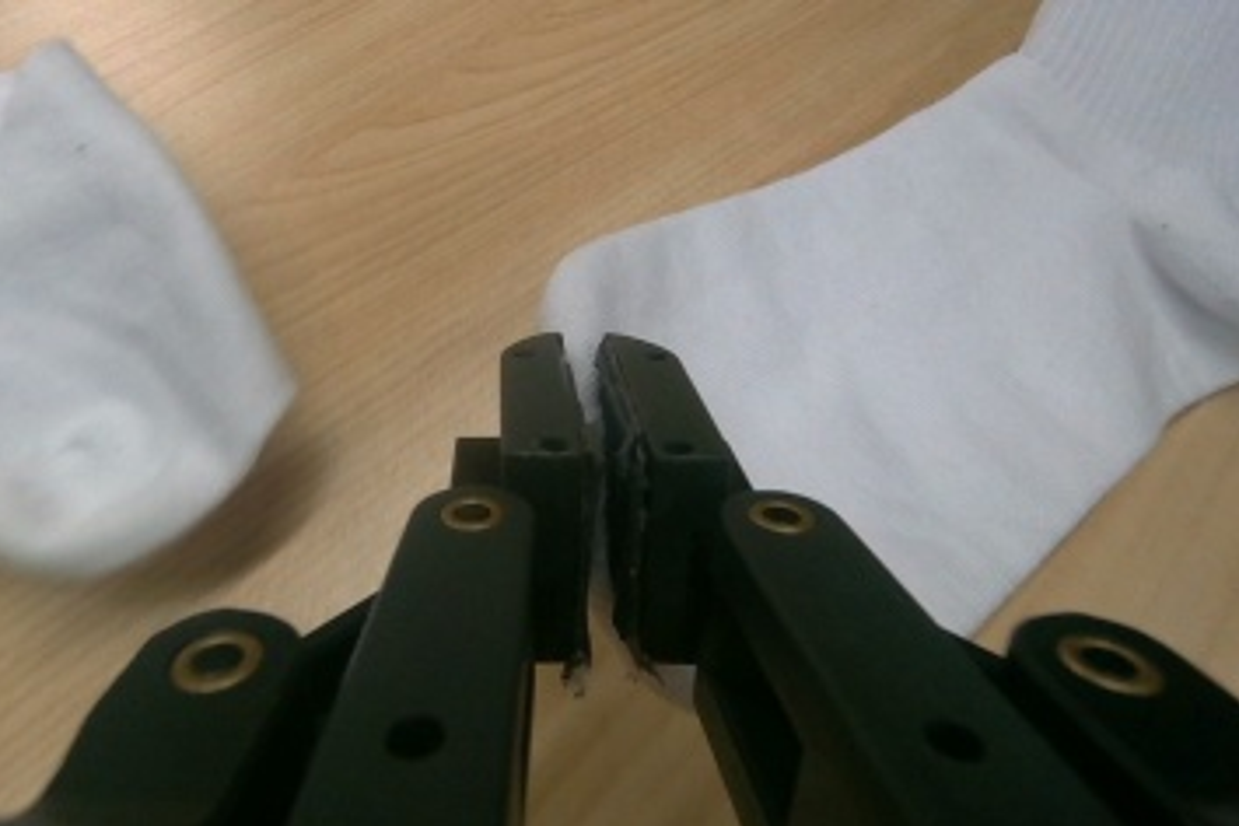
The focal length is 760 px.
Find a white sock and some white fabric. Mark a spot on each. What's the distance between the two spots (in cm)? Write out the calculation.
White sock: at (946, 316), depth: about 16.2 cm
White fabric: at (19, 299), depth: about 14.6 cm
Offset across the image: about 18.8 cm
Depth offset = 16.2 - 14.6 = 1.6 cm
Total distance = sqrt(offset across the image^2 + depth offset^2) = sqrt(18.8^2 + 1.6^2) = 18.9 cm
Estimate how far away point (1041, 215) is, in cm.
17.1
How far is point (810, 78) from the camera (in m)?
0.202
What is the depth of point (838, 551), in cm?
7.0
